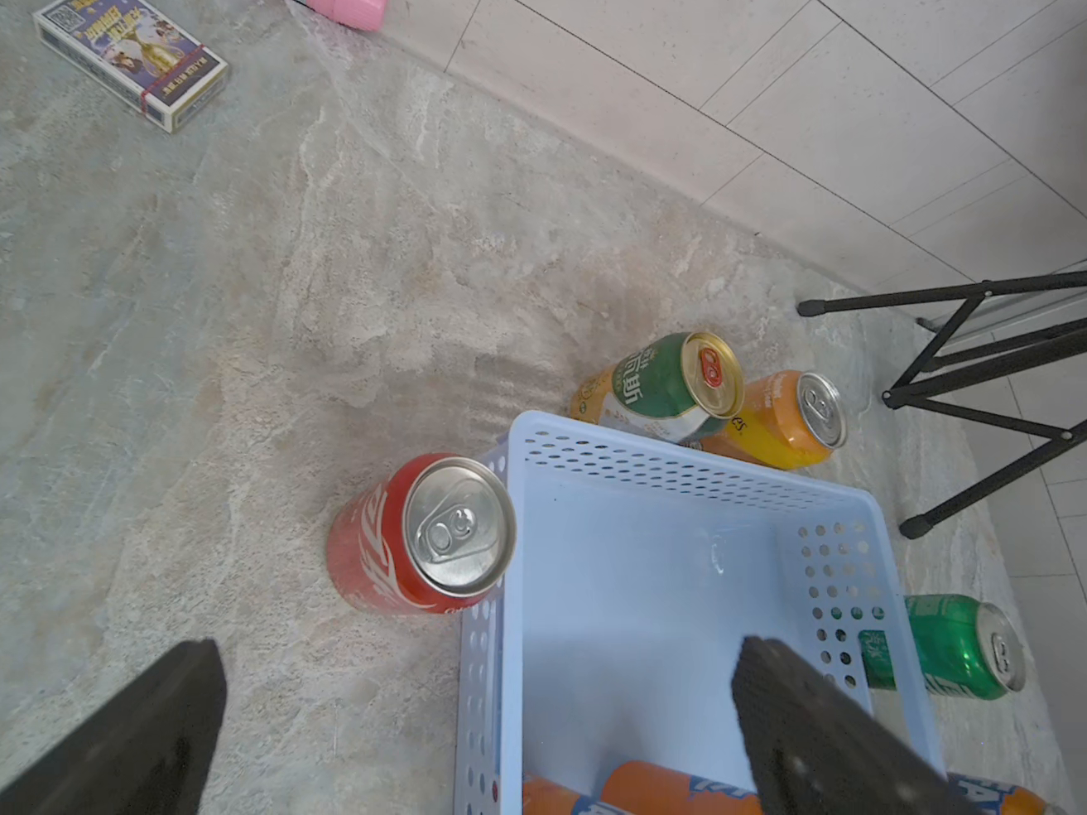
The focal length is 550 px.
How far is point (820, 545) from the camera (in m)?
0.452
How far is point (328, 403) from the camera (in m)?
0.336
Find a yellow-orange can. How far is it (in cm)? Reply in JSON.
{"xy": [789, 426], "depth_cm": 37.4}
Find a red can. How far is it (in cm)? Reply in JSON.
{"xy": [425, 533], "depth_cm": 22.4}
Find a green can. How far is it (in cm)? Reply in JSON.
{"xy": [971, 651], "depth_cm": 37.9}
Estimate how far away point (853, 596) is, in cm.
42.3
